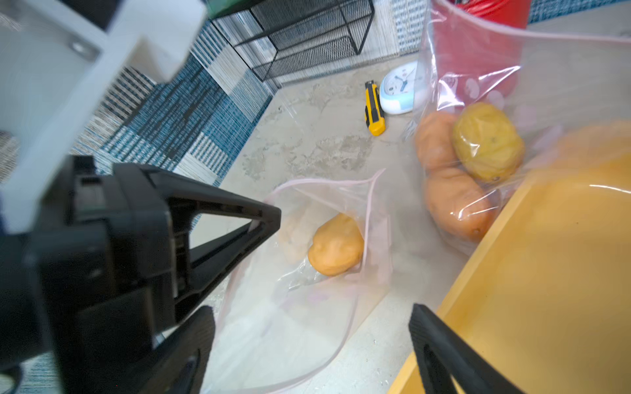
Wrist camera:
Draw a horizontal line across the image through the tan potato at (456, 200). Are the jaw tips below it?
Yep.
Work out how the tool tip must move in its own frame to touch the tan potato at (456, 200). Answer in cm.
Measured from the fingertips in the gripper frame, the tan potato at (456, 200) lies 15.6 cm right, 2.4 cm down and 15.2 cm forward.
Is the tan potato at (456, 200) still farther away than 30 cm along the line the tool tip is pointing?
nope
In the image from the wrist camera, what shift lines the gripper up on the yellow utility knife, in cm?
12.0 cm right and 1.5 cm up.
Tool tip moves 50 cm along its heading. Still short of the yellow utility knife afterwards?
nope
